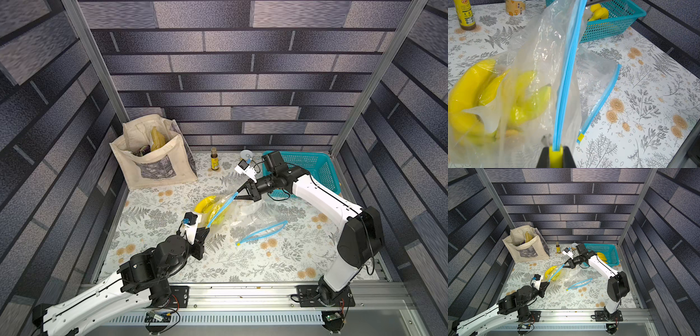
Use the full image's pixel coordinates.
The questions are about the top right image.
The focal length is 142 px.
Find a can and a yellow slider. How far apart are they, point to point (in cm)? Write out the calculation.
Can: at (515, 3), depth ≈ 49.9 cm
Yellow slider: at (555, 158), depth ≈ 8.1 cm
Gap across the image ≈ 30.9 cm
Depth gap = 49.9 - 8.1 = 41.8 cm
Total distance = √(gap across the image² + depth gap²) = √(30.9² + 41.8²) = 52.0 cm
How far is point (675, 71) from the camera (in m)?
0.527
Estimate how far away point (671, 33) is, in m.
0.618
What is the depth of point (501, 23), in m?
0.500
